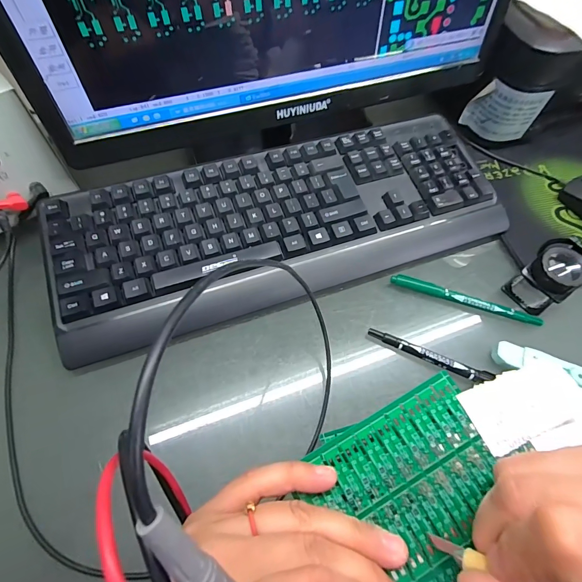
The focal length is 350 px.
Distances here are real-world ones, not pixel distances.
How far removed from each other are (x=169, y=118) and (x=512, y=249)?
36.1 cm

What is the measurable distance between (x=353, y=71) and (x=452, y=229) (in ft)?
0.604

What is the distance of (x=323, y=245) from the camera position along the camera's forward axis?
12.80 inches

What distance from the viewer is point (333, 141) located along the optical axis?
371mm

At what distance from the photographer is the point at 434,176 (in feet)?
1.197

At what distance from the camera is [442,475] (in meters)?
0.171

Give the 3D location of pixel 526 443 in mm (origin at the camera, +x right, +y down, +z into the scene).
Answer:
(117, 76, 174)

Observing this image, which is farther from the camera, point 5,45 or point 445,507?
point 5,45

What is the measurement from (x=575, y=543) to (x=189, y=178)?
0.343 m

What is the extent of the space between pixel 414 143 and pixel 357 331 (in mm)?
222

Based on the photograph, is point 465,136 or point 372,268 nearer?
point 372,268

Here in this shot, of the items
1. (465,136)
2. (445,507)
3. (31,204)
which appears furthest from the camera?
(465,136)

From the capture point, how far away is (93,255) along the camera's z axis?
0.975ft

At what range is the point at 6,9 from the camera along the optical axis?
22.1 cm

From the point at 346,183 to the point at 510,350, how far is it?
21.2 centimetres

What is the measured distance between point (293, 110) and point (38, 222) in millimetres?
255

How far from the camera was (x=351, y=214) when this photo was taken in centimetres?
33.8

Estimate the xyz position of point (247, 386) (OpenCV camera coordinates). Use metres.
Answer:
(-0.035, 0.077, 0.282)

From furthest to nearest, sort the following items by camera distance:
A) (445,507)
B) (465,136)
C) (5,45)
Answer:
1. (465,136)
2. (5,45)
3. (445,507)

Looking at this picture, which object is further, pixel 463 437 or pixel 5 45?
pixel 5 45

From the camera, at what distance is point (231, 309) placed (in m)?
0.312

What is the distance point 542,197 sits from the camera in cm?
40.6

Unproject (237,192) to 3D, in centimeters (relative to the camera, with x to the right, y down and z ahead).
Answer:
(-5.1, -9.4, 33.3)
